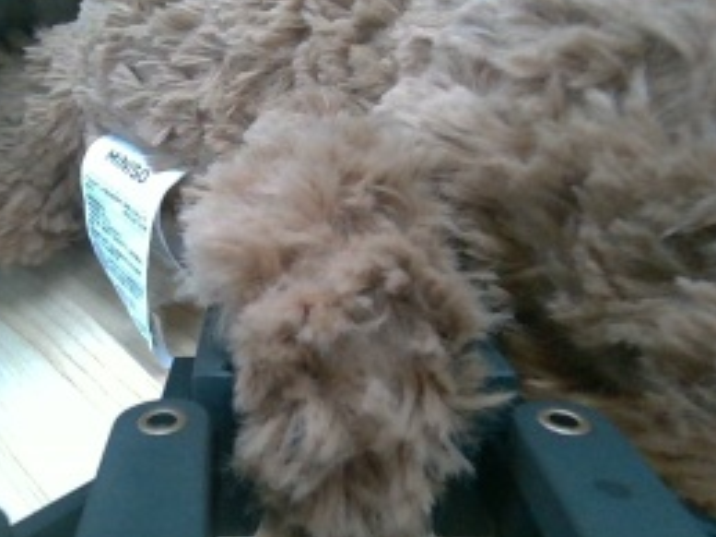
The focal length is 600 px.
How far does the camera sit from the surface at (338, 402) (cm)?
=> Around 7.1 cm.
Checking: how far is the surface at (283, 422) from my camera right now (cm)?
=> Around 7.1 cm.
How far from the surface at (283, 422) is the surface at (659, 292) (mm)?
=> Around 52 mm.
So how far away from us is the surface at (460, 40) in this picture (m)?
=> Around 0.092 m.
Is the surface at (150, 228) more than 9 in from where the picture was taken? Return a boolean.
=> False
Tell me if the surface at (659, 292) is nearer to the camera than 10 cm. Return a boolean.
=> True
